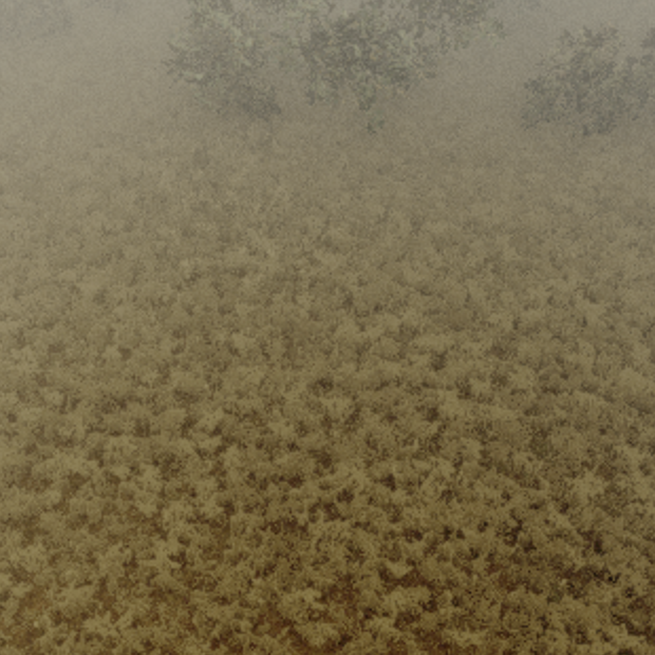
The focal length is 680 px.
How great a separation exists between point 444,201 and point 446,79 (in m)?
9.88

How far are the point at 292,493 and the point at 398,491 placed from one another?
202 cm

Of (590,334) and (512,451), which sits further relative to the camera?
(590,334)

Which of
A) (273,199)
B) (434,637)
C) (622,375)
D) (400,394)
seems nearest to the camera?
(434,637)

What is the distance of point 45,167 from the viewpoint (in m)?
21.5

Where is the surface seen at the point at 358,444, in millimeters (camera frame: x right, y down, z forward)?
(566, 2424, 13832)

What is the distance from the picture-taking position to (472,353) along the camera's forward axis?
16.5 metres

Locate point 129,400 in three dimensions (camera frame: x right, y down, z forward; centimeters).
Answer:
(-440, 163, 1447)

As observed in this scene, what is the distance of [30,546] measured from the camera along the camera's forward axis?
1085 centimetres

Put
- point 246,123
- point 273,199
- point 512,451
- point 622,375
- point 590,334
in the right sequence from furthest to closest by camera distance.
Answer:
point 246,123 > point 273,199 > point 590,334 > point 622,375 > point 512,451

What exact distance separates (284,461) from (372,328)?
451 centimetres

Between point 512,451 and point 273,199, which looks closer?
point 512,451

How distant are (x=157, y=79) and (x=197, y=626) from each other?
22448mm

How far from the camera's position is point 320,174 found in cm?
2211

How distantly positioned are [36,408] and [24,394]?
3.50ft

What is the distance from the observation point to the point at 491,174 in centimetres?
2320

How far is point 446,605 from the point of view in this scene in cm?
1149

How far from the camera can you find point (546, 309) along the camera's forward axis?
18.2 m

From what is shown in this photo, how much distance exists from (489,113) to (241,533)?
20.3 m

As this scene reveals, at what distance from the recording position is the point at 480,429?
15.0m

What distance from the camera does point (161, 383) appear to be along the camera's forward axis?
49.1 feet

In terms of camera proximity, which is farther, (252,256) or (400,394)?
(252,256)
